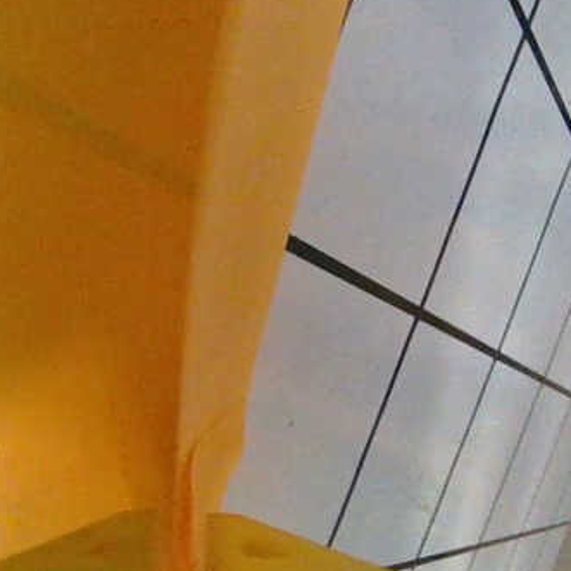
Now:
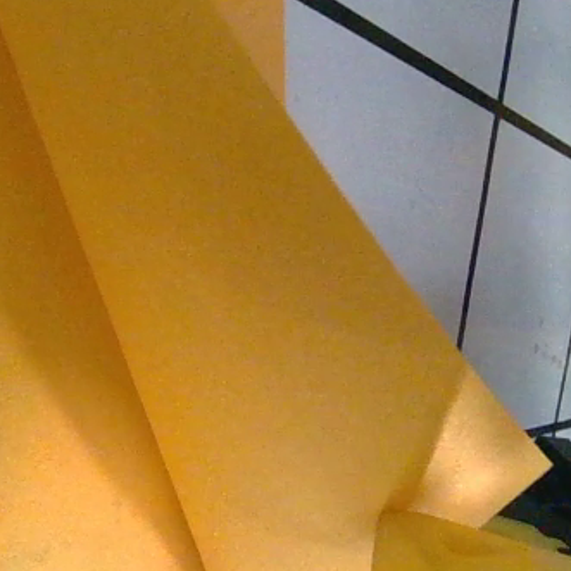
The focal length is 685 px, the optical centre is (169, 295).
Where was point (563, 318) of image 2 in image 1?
[440, 474]
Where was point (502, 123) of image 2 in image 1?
[420, 323]
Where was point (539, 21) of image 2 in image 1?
[467, 242]
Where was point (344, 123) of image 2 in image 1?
[288, 334]
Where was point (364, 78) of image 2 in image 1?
[313, 299]
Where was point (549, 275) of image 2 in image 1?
[435, 440]
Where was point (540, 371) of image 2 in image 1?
[411, 518]
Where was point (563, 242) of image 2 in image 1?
[452, 413]
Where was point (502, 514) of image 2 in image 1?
out of view
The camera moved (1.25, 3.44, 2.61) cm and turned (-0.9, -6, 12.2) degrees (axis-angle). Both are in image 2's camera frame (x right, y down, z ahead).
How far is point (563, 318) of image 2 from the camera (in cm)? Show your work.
Same point in image 1: (440, 474)
Lens distortion: small
With the camera's turn undone = (440, 474) rotated by (0.9, 6, -12.2) degrees = (558, 400)
Shift in y = 400 - 318 = 82 px
Pixels from centre = 400 - 295 = 105 px
Depth = (focal length × move down - pixels from centre × move ahead) / shift = (685 × 3.44 - 105 × 2.61) / 82 = (2356.4 - 274.05) / 82 = 2082.35 / 82 = 25.4 cm
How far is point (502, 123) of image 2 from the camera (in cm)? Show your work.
Same point in image 1: (420, 323)
Lens distortion: small
With the camera's turn undone = (420, 323) rotated by (0.9, 6, -12.2) degrees = (504, 249)
Shift in y = 249 - 123 = 126 px
Pixels from centre = 249 - 295 = -46 px
Depth = (focal length × move down - pixels from centre × move ahead) / shift = (685 × 3.44 - (-46) × 2.61) / 126 = (2356.4 - (-120.06)) / 126 = 2476.46 / 126 = 19.7 cm
